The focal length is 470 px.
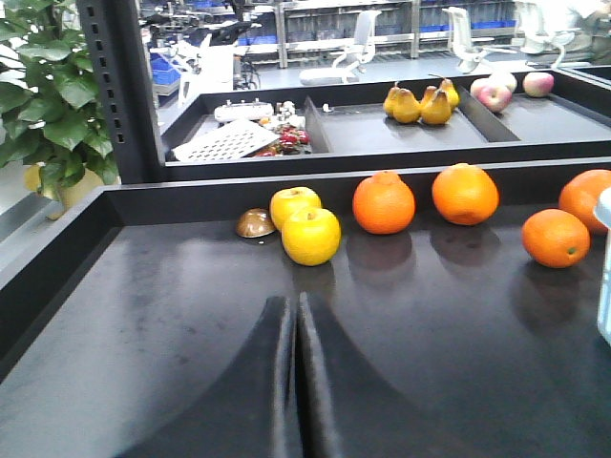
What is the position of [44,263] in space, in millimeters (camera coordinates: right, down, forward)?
(-329, 73, 620)

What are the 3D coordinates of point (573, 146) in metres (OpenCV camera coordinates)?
(0.520, -0.116, 0.889)

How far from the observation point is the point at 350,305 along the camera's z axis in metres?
0.583

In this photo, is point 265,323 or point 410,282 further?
point 410,282

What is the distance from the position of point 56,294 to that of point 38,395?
189 millimetres

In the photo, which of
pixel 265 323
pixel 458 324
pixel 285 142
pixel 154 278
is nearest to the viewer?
pixel 265 323

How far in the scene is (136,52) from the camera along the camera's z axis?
2.559 ft

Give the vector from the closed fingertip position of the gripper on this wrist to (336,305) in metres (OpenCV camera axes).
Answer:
(0.051, 0.092, 0.464)

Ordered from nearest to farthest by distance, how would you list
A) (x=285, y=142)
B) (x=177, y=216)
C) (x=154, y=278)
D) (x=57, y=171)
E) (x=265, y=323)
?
(x=265, y=323)
(x=154, y=278)
(x=177, y=216)
(x=285, y=142)
(x=57, y=171)

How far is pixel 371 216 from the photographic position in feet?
2.361

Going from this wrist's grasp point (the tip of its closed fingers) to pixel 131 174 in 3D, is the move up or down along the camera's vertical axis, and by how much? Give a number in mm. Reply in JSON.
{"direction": "up", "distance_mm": 91}

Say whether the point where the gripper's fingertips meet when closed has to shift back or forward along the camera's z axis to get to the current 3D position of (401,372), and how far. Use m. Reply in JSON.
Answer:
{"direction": "forward", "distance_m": 0.357}

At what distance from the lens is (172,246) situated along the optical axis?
747 millimetres

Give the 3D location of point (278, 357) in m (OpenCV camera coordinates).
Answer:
(-0.003, 0.027, 0.086)

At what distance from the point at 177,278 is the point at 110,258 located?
5.29 inches

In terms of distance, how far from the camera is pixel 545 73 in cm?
143.2

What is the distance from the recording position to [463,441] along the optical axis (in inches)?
15.78

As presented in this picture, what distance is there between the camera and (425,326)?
1.773ft

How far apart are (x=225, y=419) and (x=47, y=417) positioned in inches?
18.55

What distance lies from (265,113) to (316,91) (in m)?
0.239

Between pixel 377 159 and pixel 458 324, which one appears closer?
pixel 458 324

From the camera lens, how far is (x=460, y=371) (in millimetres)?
474

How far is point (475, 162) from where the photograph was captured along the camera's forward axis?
897 millimetres

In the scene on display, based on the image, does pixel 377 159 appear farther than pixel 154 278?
Yes

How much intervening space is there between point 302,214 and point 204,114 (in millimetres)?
908

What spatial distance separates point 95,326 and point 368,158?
55.1 centimetres

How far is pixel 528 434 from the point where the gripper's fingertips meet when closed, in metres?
0.382
